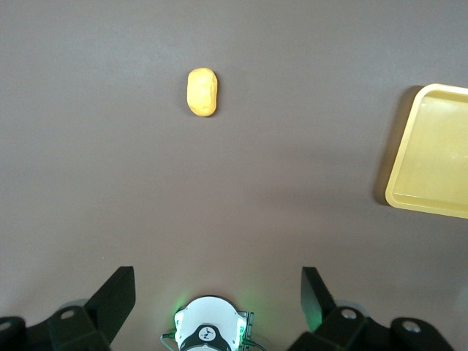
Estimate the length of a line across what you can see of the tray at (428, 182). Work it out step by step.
Physical size ≈ 26.2 cm
Edges: (425, 211), (444, 84)
Size in pixels = sqrt((444 - 425)^2 + (211 - 84)^2) = 128 px
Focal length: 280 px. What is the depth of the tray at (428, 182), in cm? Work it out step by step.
Depth = focal length * physical size / size in pixels = 280 * 26.2 / 128 = 57.3 cm
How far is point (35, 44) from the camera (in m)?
0.581
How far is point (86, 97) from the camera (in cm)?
60.5
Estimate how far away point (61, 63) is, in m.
0.589
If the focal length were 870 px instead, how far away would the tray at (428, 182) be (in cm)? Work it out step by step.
Depth = focal length * physical size / size in pixels = 870 * 26.2 / 128 = 178.1 cm
